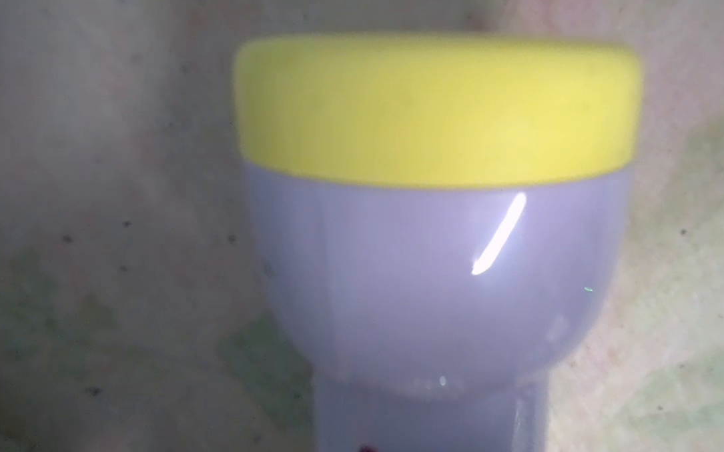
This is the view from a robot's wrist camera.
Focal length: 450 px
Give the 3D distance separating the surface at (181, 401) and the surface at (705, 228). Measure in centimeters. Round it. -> It comes to 11 cm.
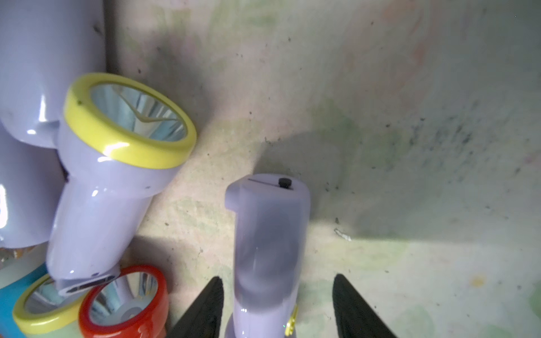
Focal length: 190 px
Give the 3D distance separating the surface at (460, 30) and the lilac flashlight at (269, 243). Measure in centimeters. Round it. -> It comes to 11 cm.
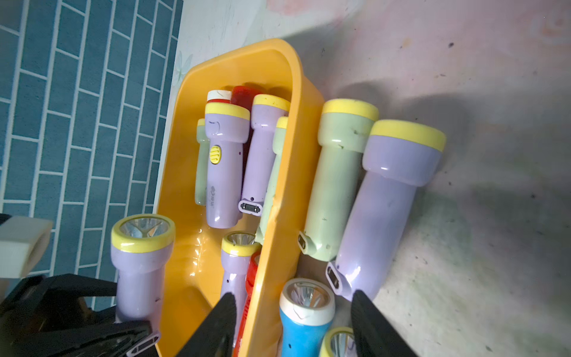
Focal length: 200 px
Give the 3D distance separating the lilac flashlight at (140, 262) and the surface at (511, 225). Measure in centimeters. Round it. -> It comes to 26 cm.
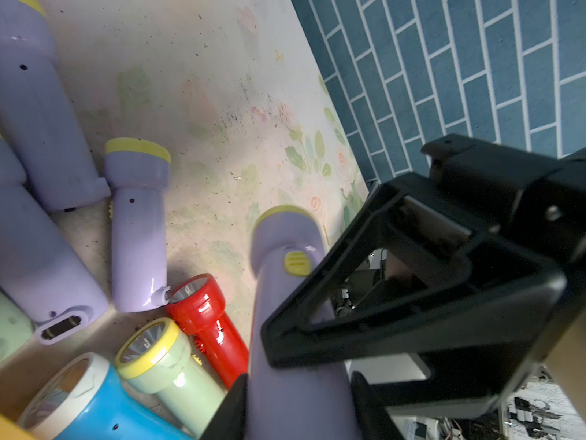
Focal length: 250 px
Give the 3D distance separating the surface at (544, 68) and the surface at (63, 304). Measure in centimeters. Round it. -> It comes to 66 cm.
